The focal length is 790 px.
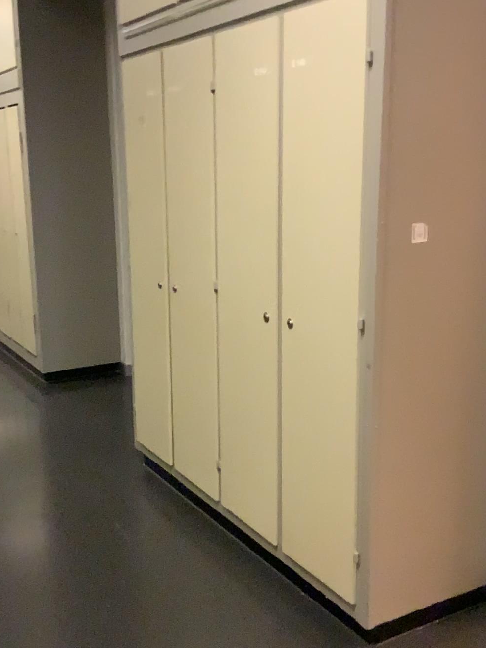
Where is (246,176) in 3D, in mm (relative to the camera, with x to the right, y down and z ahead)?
(10, -478, 2547)

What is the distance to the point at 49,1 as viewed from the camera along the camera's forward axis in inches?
182

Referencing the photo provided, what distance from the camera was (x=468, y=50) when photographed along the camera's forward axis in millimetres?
2115

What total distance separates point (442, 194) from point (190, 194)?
1.05 metres

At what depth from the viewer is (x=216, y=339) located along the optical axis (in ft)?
9.36

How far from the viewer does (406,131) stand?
2.05 metres

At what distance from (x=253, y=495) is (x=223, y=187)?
3.53ft

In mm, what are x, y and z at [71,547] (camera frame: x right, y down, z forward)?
(-639, 835, 2915)

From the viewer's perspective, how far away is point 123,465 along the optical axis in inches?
146

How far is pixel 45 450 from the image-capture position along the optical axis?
387cm

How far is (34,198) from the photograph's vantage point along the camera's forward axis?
480 centimetres

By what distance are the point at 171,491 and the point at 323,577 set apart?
1144mm

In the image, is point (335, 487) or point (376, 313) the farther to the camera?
point (335, 487)

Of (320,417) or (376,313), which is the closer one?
(376,313)

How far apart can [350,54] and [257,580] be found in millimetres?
1731

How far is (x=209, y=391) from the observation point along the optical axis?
295 centimetres

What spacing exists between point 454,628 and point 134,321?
172 centimetres

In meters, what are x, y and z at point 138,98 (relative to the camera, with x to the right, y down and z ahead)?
(-0.41, -0.89, 3.09)

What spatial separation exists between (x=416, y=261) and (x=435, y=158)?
11.0 inches

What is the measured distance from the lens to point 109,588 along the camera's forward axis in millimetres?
2645
